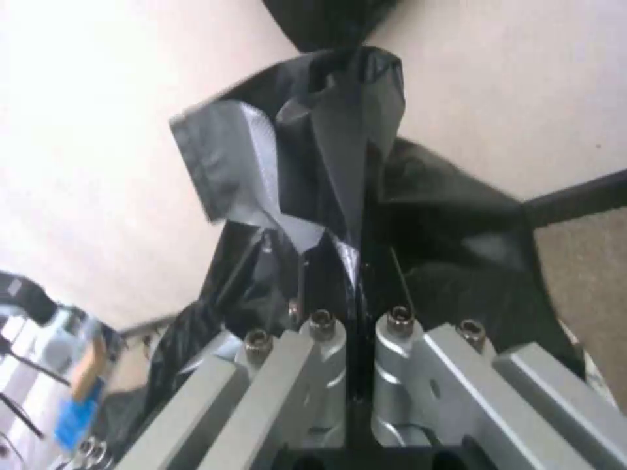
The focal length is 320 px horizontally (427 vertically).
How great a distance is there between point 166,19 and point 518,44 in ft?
1.527

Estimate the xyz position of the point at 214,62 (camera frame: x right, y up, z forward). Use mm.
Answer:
(-149, 194, 472)

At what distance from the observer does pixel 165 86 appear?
51.5cm

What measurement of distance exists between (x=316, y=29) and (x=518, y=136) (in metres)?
0.319

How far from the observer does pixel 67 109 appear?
0.583 meters

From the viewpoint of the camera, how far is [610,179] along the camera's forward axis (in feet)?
1.553

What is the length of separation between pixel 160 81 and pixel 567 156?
2.084 feet

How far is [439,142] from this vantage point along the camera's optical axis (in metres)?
0.497

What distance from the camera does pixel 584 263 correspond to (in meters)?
0.487

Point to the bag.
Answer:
(339, 169)

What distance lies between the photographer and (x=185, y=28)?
0.445m

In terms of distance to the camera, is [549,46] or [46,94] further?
[46,94]

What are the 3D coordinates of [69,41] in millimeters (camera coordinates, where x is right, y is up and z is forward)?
(-382, 227, 489)

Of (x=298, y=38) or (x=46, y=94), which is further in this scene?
(x=46, y=94)

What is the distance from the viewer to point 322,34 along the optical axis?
1.262 feet

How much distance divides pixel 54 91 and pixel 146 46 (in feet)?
0.752

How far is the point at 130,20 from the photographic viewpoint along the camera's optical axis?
1.483 ft
